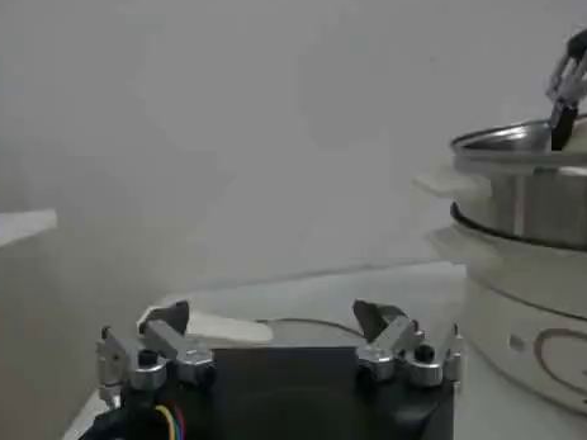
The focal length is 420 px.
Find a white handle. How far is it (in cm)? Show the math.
Location: (445, 183)
Opposite edges: (414, 177), (489, 187)
Size in the image = sqrt((489 - 414)^2 + (187 - 177)^2) = 76 px
Physical size ≈ 6.8 cm
Distance from the camera = focal length * physical size / size in the image = 420 * 6.8 / 76 = 37.6 cm
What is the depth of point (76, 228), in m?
0.78
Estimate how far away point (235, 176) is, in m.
0.73
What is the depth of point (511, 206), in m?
0.34
